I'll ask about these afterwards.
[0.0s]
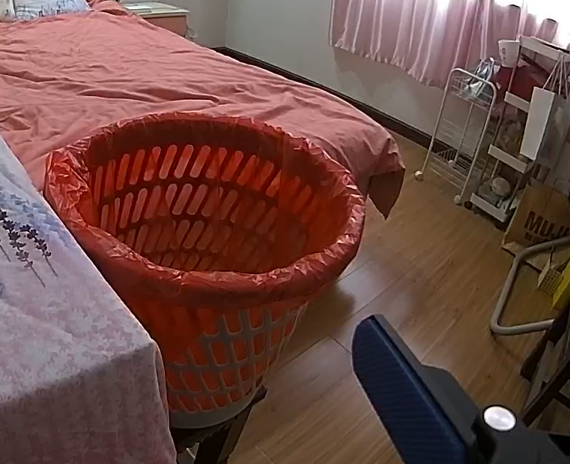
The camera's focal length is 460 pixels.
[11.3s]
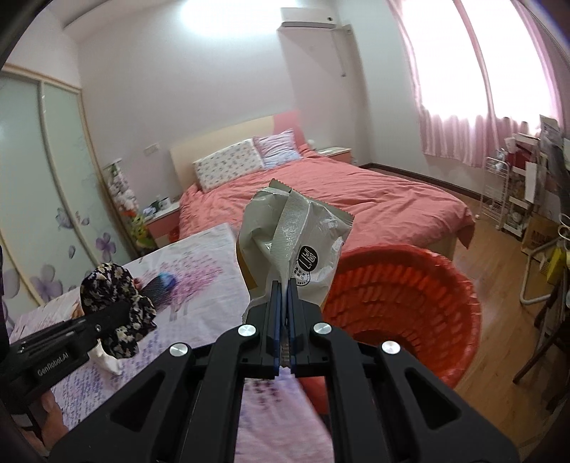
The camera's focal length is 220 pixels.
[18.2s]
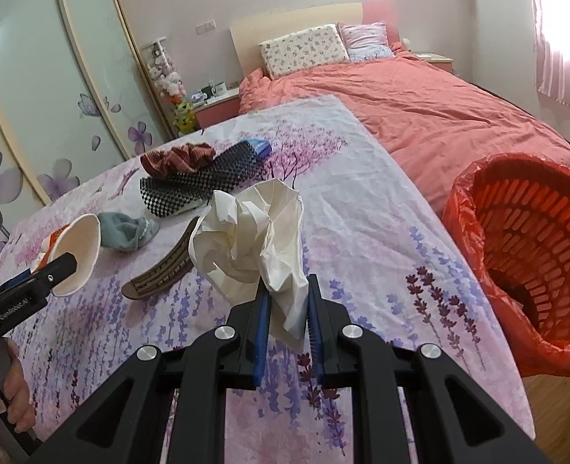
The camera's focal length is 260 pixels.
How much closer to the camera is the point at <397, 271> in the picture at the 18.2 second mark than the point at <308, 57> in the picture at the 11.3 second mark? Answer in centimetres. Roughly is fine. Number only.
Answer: 194
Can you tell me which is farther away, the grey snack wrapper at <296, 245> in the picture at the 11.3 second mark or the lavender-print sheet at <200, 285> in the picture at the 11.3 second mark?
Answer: lavender-print sheet
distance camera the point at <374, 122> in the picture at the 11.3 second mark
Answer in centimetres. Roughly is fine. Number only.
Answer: 260
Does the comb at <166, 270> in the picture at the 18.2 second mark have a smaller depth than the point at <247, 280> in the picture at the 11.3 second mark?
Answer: nope
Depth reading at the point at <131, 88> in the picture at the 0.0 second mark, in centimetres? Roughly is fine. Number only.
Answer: 122
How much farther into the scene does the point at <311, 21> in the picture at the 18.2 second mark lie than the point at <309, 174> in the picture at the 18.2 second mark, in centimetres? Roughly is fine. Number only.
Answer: 132
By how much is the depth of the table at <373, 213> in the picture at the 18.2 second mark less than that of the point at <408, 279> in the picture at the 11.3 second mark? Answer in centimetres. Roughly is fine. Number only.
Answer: 13
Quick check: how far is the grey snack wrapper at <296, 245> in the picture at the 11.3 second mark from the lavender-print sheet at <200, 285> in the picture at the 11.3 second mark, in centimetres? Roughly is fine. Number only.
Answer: 29
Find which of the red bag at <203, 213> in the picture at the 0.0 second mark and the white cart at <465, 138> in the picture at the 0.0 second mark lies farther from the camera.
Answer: white cart
